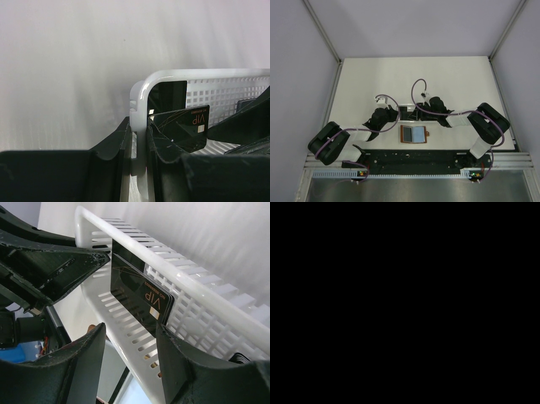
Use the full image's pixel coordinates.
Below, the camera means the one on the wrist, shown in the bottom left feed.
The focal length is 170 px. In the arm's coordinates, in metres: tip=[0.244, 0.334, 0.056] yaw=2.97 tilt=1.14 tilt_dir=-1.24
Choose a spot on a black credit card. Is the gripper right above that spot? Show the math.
Black credit card: pixel (139, 292)
Where the gripper would land: (148, 325)
Gap right in the picture ~ -0.002 m
Gap up in the picture ~ 0.032 m
Picture right, in the arm's axes = (cos(yaw), sin(yaw)) = (cos(2.97), sin(2.97)) = (-0.985, 0.171)
Picture up, in the arm's axes = (-sin(yaw), cos(yaw)) = (-0.171, -0.985)
Move = gap right * picture right + gap up * picture up = -0.002 * (-0.985, 0.171) + 0.032 * (-0.171, -0.985) = (-0.004, -0.032) m
Target = tip + move = (0.244, 0.334) + (-0.004, -0.032) = (0.240, 0.302) m
Distance to move = sqrt((-0.004)**2 + (-0.032)**2) = 0.032 m
Lined up (within 0.02 m)? 0.032 >= 0.02, so no
